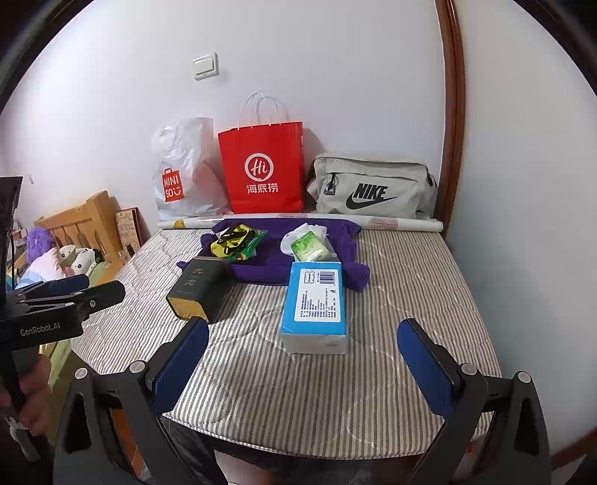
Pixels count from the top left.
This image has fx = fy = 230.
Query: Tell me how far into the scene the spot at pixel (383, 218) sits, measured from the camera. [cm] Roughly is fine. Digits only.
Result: 60
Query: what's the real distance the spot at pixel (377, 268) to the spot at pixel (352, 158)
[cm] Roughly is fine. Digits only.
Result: 32
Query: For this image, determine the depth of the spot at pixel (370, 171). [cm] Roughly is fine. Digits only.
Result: 59
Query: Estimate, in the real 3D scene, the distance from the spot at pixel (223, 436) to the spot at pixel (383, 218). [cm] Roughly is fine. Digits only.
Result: 60
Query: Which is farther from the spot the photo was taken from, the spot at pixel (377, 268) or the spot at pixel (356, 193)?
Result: spot at pixel (356, 193)
